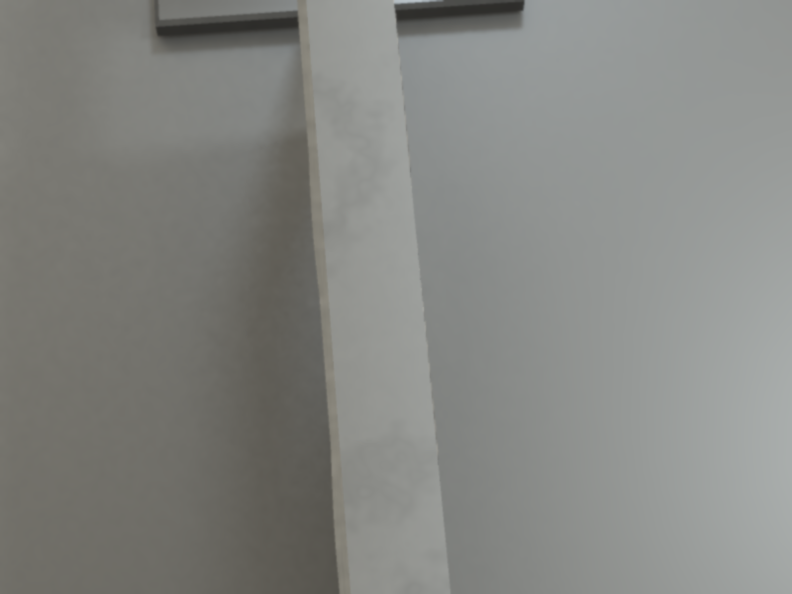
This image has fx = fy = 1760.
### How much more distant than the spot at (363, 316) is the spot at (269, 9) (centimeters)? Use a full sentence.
Behind the spot at (363, 316), at a greater camera distance, sits the spot at (269, 9), by 23 centimetres.

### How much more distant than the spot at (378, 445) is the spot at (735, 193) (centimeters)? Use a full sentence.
Behind the spot at (378, 445), at a greater camera distance, sits the spot at (735, 193), by 23 centimetres.

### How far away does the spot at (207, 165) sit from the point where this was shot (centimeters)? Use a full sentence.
The spot at (207, 165) appears at a camera distance of 74 centimetres.

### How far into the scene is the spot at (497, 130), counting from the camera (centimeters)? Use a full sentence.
The photo places the spot at (497, 130) at a depth of 75 centimetres.

